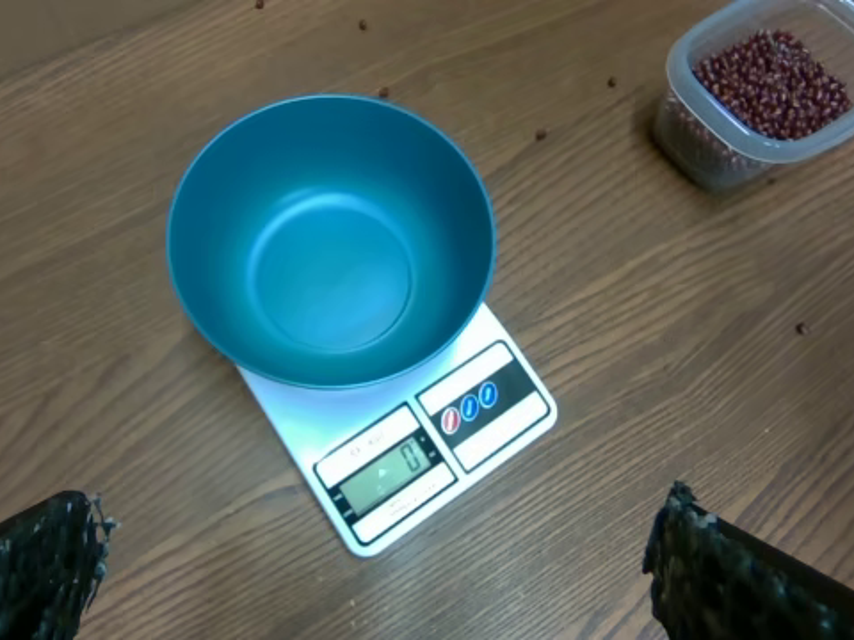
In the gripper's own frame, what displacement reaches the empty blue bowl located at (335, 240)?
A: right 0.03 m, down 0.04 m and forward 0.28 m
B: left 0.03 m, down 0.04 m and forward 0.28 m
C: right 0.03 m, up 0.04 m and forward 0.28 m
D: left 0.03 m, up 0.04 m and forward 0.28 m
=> B: left 0.03 m, down 0.04 m and forward 0.28 m
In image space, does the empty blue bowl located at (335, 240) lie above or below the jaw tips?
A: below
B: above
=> B: above
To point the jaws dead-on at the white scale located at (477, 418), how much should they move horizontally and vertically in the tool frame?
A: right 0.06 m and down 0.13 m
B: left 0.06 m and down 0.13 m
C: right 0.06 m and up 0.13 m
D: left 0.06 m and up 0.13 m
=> A: right 0.06 m and down 0.13 m
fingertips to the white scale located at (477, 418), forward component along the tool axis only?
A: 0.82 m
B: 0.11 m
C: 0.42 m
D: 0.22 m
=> D: 0.22 m
